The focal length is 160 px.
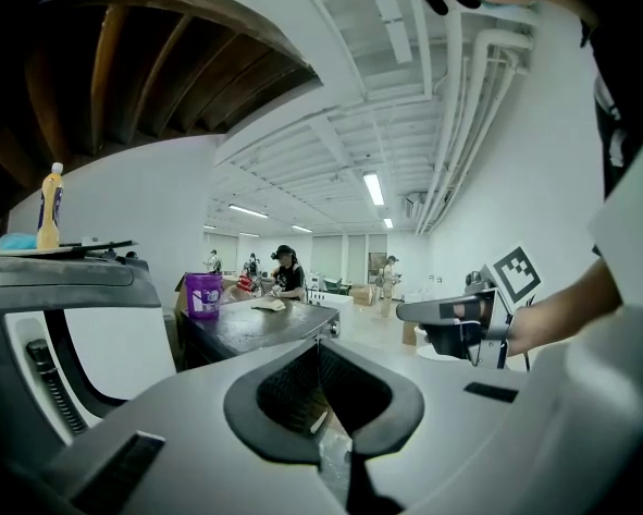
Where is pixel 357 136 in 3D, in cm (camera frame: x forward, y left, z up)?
(174.4, -44.8, 148.7)

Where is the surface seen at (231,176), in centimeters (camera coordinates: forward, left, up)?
(249.6, 157.4, 142.7)

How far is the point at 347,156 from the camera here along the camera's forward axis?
2.04 m

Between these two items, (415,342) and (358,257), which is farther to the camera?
(358,257)

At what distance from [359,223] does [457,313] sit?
16.525 feet

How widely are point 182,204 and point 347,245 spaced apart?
447.1 cm

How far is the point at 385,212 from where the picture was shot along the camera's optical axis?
4.36 m

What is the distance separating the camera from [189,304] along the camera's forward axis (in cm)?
54.6

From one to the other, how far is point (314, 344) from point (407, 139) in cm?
245.1

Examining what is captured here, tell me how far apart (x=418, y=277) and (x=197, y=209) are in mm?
5241

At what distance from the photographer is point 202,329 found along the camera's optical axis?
0.46 metres

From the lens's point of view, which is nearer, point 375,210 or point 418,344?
point 418,344

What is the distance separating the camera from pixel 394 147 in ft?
6.10

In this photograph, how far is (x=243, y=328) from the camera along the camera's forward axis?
0.52m

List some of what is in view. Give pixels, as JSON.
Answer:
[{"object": "yellow bottle", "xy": [50, 208]}]

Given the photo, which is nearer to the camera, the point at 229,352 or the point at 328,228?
the point at 229,352

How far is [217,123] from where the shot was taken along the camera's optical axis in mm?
1173

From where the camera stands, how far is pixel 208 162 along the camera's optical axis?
1.41 m
